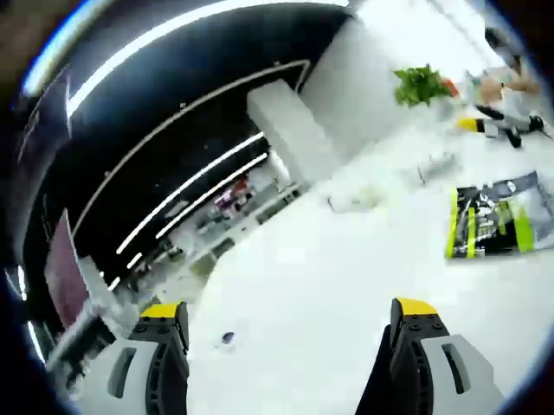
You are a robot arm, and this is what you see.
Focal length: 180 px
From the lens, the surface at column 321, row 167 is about 235.8 centimeters away.
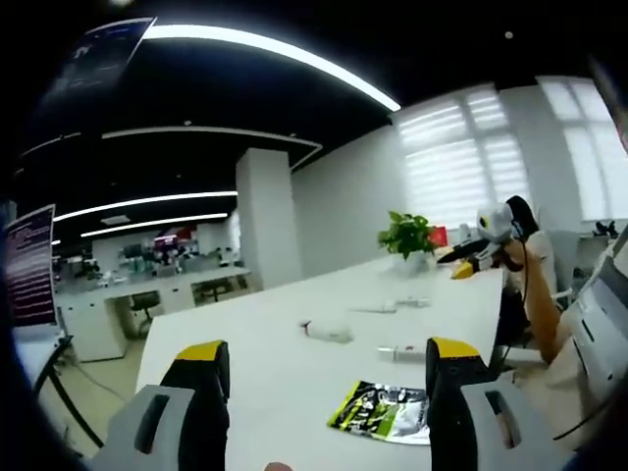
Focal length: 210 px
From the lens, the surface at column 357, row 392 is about 29.3 centimeters away.
